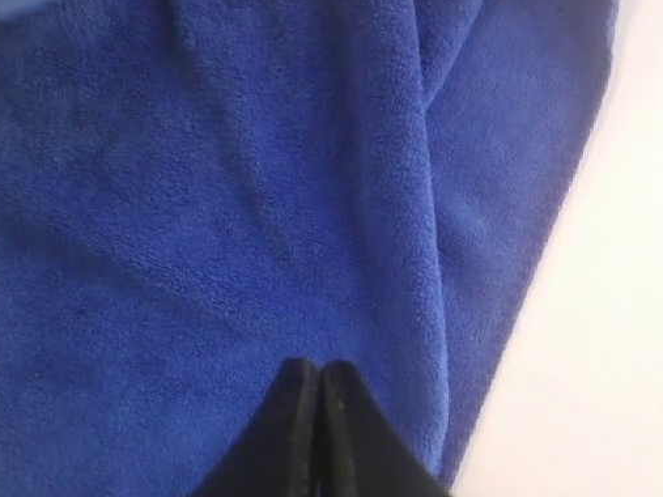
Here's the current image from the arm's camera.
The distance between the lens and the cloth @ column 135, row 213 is 23 cm.
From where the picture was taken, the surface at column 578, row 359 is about 22 cm away.
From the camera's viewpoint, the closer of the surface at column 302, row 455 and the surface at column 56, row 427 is the surface at column 302, row 455.
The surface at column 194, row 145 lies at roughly 23 cm from the camera.
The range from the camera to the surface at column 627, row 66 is 23 cm.
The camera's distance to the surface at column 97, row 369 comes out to 22 cm.
